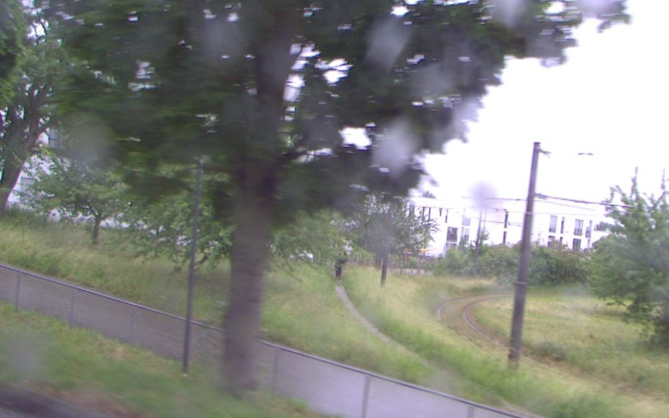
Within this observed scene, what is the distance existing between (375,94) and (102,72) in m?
2.43

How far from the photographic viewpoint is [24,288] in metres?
20.3

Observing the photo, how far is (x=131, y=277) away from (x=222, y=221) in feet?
50.5

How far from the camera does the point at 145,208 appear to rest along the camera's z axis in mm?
6626

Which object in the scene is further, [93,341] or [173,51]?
[93,341]

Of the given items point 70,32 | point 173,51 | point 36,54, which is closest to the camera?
point 173,51

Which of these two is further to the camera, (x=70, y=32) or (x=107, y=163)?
(x=107, y=163)

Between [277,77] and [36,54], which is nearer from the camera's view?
[277,77]

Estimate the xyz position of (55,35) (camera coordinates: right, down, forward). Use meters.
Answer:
(-2.76, -1.65, 7.00)

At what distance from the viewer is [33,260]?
77.3 feet

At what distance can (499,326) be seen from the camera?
30492 millimetres

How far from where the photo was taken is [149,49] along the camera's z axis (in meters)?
5.28

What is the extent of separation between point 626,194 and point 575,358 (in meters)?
6.33

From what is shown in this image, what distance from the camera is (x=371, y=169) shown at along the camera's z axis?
21.7ft

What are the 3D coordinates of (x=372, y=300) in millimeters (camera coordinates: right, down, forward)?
(1670, 3846, 27960)

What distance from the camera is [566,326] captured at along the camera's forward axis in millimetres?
32841

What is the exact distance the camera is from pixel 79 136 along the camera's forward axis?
600cm

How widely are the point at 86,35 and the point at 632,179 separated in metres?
23.8

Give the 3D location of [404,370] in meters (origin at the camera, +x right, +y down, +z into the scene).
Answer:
(1.74, 3.88, 15.87)

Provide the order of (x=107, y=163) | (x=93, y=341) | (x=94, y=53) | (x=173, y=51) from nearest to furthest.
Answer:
(x=173, y=51) < (x=94, y=53) < (x=107, y=163) < (x=93, y=341)

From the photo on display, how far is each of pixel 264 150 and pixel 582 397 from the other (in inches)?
475

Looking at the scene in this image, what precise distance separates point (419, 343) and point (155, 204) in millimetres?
14875

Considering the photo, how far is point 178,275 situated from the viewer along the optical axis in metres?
23.0
